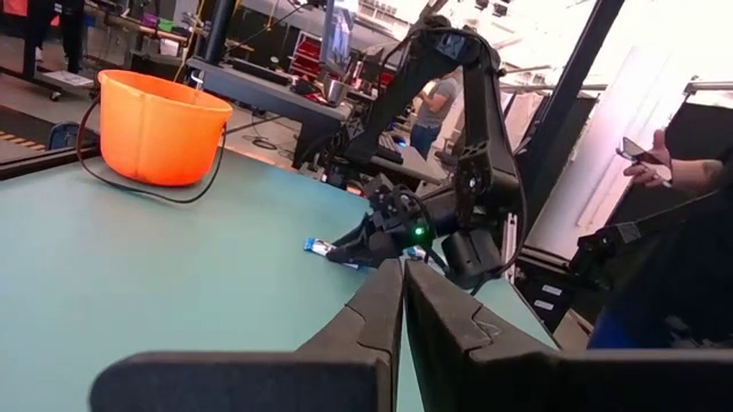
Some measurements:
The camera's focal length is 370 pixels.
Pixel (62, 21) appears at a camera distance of 422.2 cm.
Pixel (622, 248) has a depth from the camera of 81.4 cm.
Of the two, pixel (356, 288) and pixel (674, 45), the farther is pixel (674, 45).
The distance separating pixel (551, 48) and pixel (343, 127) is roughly 490.2 cm.
